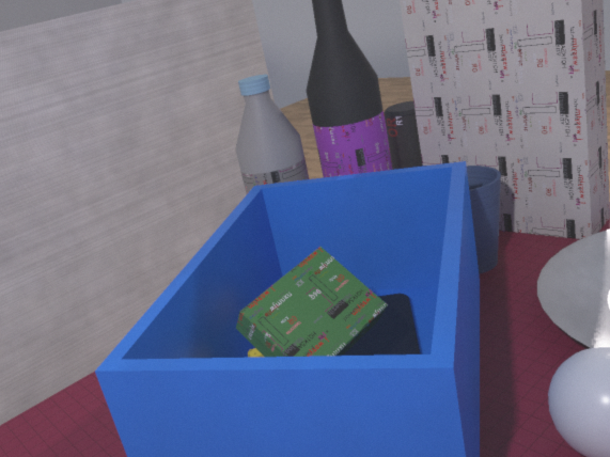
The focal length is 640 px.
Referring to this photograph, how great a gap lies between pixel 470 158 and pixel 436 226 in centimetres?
13.6

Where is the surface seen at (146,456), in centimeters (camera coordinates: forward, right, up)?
(38.3, -9.5, -13.7)

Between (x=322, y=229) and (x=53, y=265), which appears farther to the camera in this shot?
(x=53, y=265)

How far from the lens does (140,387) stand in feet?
1.182

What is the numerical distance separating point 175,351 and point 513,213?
40.9cm

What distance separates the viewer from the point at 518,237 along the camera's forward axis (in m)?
0.680

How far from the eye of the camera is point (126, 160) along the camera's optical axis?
3.016 ft

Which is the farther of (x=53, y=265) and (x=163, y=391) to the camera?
(x=53, y=265)

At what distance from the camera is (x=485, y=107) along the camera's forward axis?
653 mm

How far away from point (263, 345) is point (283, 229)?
20.3 cm

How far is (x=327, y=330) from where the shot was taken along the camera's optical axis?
442 millimetres

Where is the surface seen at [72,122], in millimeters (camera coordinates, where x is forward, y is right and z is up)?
(856, -317, 145)

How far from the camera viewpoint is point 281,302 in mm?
448

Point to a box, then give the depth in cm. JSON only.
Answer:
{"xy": [311, 311], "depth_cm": 44.9}

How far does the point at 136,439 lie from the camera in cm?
37.9

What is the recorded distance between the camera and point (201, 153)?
1.003 m

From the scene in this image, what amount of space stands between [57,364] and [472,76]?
0.671m

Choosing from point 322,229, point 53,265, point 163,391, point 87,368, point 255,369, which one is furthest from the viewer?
point 87,368

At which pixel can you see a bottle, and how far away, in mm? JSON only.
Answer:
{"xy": [343, 89], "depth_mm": 638}
